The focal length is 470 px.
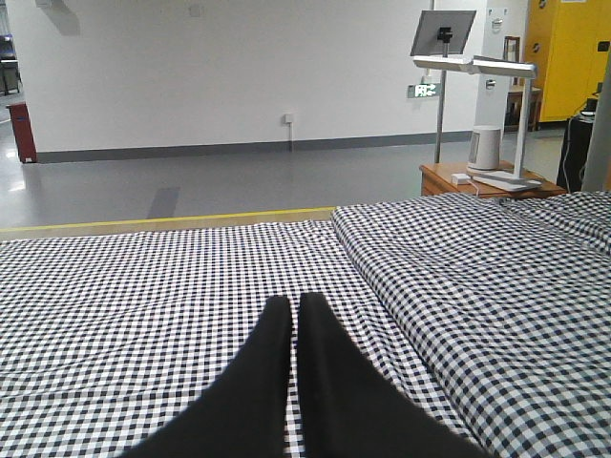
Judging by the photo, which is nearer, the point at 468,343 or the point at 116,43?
the point at 468,343

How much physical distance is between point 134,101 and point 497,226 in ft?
12.85

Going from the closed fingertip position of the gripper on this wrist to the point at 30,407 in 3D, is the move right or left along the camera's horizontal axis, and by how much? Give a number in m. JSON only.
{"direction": "left", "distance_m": 0.417}

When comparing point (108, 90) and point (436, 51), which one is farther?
point (108, 90)

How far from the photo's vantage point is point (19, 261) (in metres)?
1.28

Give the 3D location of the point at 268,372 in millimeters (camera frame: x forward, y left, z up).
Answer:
(81, 4, -28)

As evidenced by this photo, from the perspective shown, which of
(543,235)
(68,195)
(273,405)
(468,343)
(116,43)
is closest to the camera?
(273,405)

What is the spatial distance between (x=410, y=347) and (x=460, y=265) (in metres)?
0.27

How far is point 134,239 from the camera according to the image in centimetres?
141.9

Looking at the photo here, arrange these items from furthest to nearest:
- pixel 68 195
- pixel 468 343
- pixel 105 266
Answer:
pixel 68 195 → pixel 105 266 → pixel 468 343

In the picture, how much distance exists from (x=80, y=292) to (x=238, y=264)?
0.38 m

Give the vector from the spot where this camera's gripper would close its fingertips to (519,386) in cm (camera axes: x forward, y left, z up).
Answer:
(54.3, -31.2, -21.7)

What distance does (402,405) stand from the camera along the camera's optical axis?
0.07 metres

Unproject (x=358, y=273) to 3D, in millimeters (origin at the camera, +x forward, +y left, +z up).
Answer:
(1165, -157, -159)

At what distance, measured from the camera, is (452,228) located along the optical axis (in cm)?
122.6

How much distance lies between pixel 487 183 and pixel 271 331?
187.8cm

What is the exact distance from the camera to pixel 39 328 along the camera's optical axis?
968 millimetres

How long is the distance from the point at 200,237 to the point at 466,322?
836 mm

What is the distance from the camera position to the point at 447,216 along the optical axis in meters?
1.29

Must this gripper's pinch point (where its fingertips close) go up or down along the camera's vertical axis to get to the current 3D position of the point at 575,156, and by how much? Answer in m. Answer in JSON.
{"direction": "up", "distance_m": 0.282}

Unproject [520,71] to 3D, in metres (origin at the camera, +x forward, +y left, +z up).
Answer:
(1.521, -0.720, 0.440)

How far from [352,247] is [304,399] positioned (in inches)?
45.44

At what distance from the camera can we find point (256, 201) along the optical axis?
329.3 centimetres

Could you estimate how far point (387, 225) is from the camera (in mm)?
1302

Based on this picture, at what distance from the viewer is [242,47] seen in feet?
14.28

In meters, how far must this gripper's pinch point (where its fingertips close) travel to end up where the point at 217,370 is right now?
0.77
